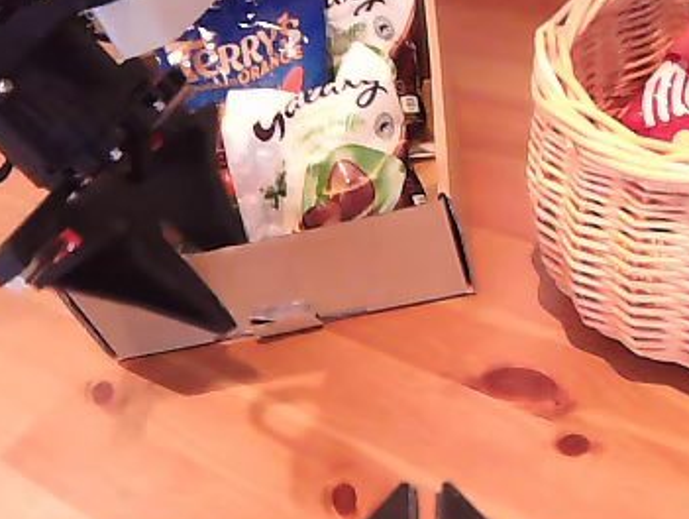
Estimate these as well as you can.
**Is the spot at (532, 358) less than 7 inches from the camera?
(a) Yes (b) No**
b

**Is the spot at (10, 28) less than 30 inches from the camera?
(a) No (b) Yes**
b

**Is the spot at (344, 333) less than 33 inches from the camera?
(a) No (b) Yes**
b

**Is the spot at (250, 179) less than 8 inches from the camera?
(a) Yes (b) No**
b

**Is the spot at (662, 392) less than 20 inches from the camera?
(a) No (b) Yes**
b

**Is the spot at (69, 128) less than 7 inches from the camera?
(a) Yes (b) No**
b

